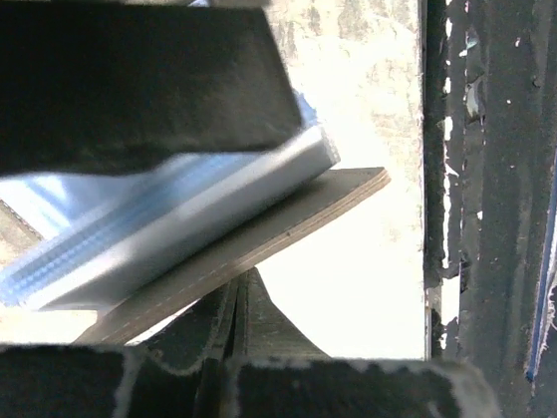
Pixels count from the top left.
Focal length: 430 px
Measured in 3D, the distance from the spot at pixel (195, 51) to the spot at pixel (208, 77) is 0.4 centimeters.
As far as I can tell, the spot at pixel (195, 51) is 6.1 centimeters from the camera.
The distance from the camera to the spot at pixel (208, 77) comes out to 6.1 centimeters.
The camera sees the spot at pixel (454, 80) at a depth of 18.4 centimeters.
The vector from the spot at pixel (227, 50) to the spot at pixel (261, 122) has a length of 1.2 centimeters.
